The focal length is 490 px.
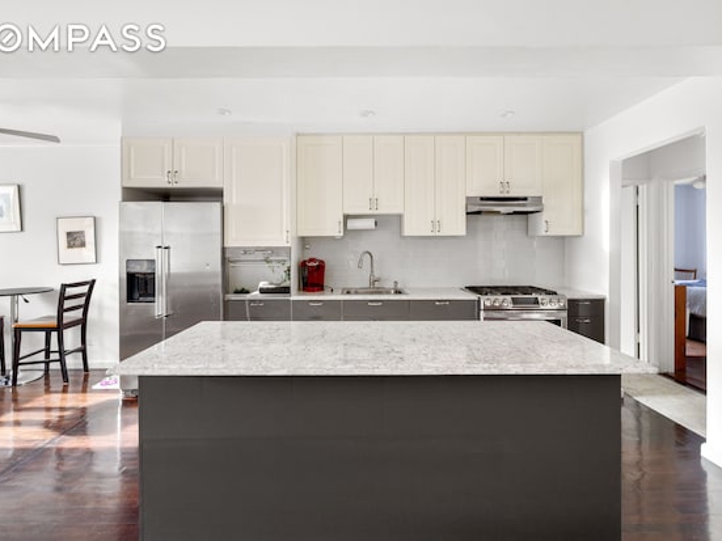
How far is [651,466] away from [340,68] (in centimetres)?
279

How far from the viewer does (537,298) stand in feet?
13.9

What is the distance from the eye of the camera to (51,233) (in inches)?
204

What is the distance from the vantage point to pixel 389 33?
199cm

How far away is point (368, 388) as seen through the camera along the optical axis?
1886 millimetres

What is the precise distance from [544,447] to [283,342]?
1.12m

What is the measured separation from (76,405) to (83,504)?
1.79 metres

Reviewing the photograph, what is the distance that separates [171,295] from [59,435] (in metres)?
1.34

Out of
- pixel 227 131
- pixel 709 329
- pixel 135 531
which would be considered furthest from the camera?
pixel 227 131

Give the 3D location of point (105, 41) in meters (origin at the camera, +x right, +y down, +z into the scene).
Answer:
(-1.02, -0.92, 1.95)

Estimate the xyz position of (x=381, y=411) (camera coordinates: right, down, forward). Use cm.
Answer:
(8, 54, 188)

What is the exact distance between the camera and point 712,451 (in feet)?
9.63

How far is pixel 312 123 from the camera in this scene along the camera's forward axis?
14.0 ft

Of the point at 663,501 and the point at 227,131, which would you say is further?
the point at 227,131

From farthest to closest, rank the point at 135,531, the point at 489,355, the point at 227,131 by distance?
1. the point at 227,131
2. the point at 135,531
3. the point at 489,355

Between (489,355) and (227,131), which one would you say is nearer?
(489,355)

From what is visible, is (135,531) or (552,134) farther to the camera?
(552,134)

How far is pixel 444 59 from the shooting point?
2.12m

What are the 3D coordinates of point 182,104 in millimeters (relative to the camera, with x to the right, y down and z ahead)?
(-1391, -1298, 3803)

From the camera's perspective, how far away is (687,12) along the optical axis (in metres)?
1.98

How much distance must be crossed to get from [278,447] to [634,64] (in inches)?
88.0

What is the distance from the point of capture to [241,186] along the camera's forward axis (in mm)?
4422

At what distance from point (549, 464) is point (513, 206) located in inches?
122
